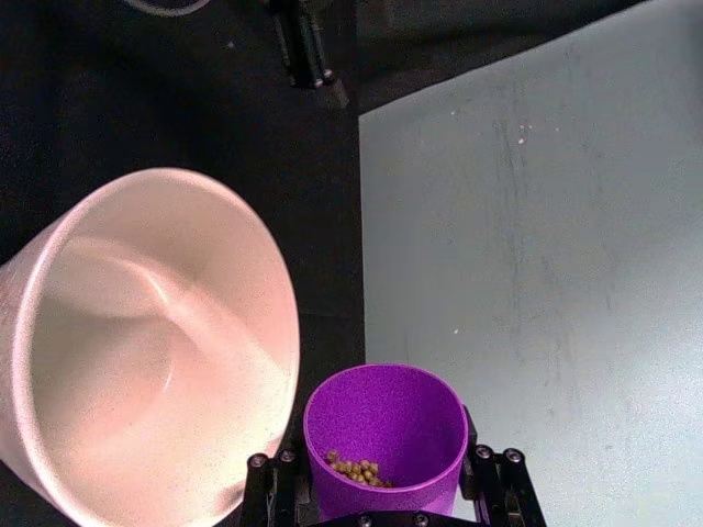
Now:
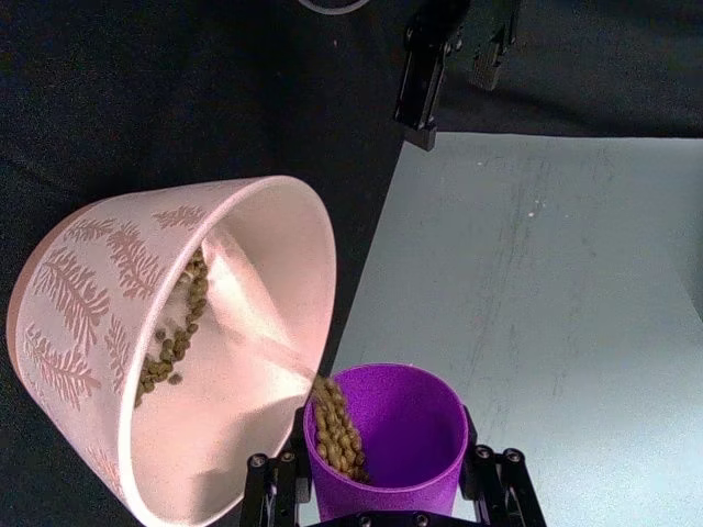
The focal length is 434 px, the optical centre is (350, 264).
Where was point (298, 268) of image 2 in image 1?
[240, 263]
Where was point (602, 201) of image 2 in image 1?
[588, 99]
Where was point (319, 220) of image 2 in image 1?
[226, 206]
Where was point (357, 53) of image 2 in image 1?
[262, 46]
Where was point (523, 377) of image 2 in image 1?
[571, 303]
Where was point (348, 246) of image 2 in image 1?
[333, 235]
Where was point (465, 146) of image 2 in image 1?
[432, 101]
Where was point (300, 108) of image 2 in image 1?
[216, 116]
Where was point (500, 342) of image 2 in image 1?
[535, 277]
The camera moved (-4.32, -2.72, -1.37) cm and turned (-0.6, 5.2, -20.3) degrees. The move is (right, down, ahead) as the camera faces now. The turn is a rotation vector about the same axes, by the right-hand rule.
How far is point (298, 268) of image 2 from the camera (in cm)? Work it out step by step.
In image 1: (240, 263)
Lens distortion: small
With the camera's turn undone = (240, 263) rotated by (0.6, -5.2, 20.3) degrees = (206, 212)
Parallax in x = 206 - 298 = -92 px
Pixels from centre = 206 - 350 = -144 px
Depth = (focal length * move right - pixels from centre * move ahead) / parallax = (434 * (-4.32) - (-144) * (-1.37)) / (-92) = (-1874.88 - 197.28) / (-92) = -2072.16 / (-92) = 22.5 cm
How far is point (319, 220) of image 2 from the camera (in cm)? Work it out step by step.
In image 1: (226, 206)
Lens distortion: small
With the camera's turn undone = (226, 206) rotated by (0.6, -5.2, 20.3) degrees = (213, 152)
Parallax in x = 213 - 319 = -106 px
Pixels from centre = 213 - 350 = -137 px
Depth = (focal length * move right - pixels from centre * move ahead) / parallax = (434 * (-4.32) - (-137) * (-1.37)) / (-106) = (-1874.88 - 187.69) / (-106) = -2062.57 / (-106) = 19.5 cm
